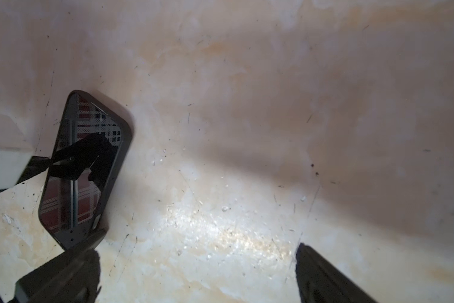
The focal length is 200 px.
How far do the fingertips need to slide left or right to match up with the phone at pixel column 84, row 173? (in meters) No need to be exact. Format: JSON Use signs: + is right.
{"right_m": -0.11}
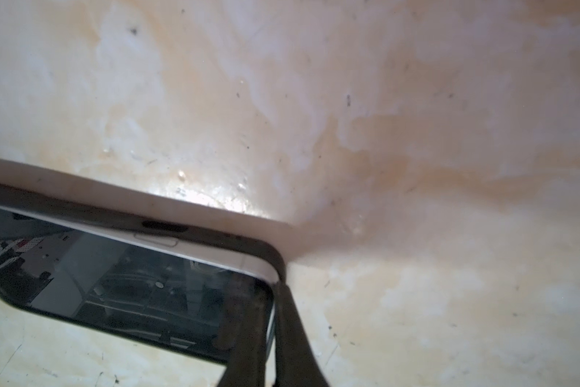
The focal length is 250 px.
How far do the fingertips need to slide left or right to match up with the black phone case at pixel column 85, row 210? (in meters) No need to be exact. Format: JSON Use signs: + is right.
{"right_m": -0.08}
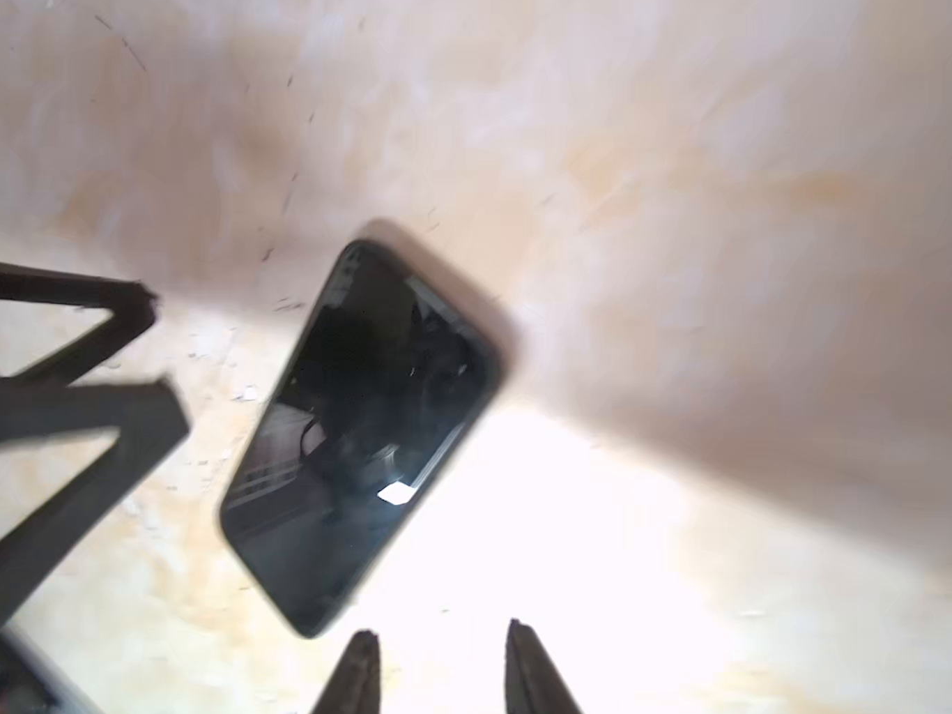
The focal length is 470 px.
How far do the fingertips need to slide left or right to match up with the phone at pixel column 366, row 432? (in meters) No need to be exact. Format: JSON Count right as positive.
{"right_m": -0.03}
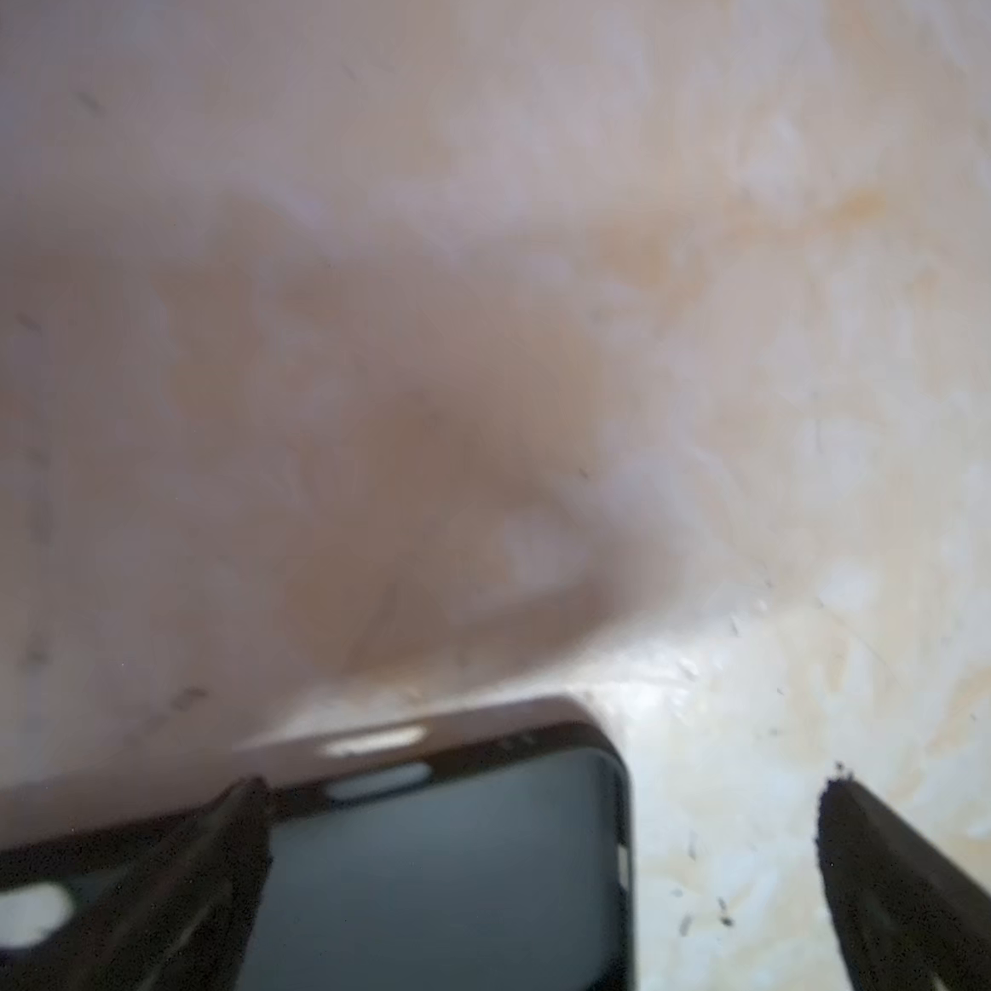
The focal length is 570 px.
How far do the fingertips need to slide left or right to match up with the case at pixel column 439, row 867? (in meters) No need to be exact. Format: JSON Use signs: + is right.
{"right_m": -0.02}
